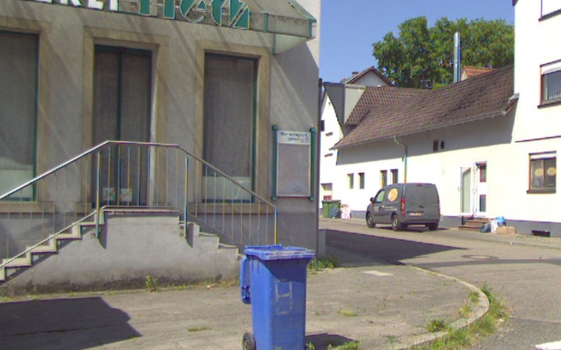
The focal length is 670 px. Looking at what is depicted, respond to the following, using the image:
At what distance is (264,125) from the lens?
11278mm

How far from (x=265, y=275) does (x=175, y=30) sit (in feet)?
20.4

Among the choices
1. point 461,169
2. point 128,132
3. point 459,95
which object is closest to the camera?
point 128,132

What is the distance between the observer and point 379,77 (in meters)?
50.2

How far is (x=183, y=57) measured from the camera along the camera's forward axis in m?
10.7

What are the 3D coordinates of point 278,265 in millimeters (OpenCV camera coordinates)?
(-16, 710, 5474)

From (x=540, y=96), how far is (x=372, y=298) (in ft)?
51.0

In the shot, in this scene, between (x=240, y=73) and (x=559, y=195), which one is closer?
(x=240, y=73)

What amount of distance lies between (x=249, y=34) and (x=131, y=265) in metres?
4.33

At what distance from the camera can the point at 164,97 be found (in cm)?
1056

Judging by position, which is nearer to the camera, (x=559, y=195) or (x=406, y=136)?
(x=559, y=195)

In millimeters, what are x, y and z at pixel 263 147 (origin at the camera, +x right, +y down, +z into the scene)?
(-289, -442, 11257)

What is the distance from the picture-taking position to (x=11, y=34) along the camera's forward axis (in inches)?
394

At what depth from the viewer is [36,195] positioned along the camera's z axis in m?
9.77

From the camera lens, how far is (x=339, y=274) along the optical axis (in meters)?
10.3

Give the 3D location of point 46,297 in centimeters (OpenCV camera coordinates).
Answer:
(-287, 145, 831)

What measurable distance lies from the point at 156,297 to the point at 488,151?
726 inches

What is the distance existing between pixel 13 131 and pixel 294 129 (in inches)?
172

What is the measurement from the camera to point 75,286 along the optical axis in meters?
8.78

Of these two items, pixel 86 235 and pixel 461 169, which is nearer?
pixel 86 235

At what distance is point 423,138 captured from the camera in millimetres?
29486

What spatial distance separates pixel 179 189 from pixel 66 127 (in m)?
1.90

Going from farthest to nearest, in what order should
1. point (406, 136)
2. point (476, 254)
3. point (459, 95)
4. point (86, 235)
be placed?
point (406, 136)
point (459, 95)
point (476, 254)
point (86, 235)
